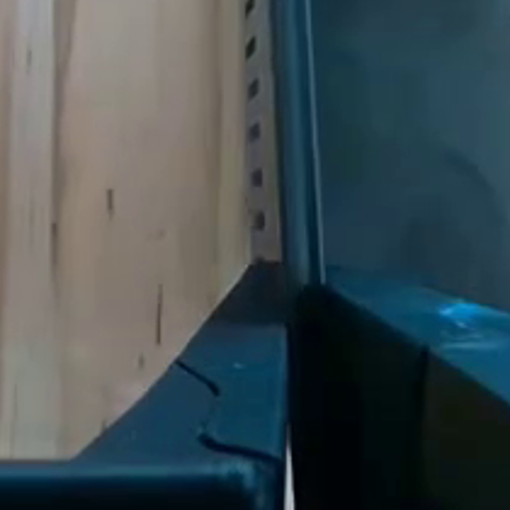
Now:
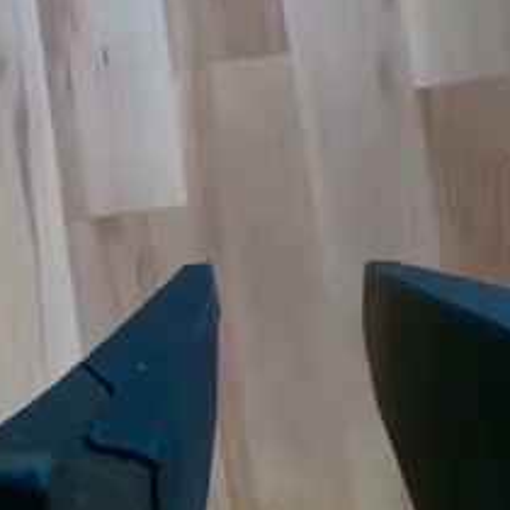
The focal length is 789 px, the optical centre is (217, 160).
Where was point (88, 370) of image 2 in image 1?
on the gripper
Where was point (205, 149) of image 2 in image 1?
out of view
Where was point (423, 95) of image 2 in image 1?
out of view
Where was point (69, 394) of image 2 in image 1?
on the gripper
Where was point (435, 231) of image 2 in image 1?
out of view
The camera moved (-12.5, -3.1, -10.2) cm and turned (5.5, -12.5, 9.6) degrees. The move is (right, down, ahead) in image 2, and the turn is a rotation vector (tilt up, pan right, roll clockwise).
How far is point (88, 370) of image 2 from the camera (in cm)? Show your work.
Match in image 1: it moves with the camera, so can't triangulate
Estimated depth ≈ 7.5 cm
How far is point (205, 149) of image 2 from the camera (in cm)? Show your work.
Match in image 1: out of view, so can't triangulate
Estimated depth ≈ 28.1 cm
